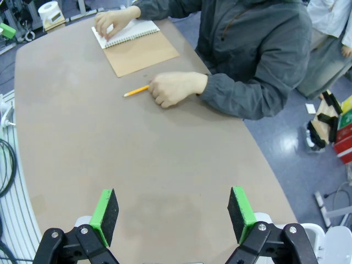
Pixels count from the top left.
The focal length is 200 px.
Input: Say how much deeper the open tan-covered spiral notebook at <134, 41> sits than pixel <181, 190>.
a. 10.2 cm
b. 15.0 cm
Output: b
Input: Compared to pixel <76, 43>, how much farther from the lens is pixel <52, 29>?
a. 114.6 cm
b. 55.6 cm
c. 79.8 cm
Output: c
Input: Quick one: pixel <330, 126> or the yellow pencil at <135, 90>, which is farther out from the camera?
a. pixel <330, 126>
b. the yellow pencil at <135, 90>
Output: a
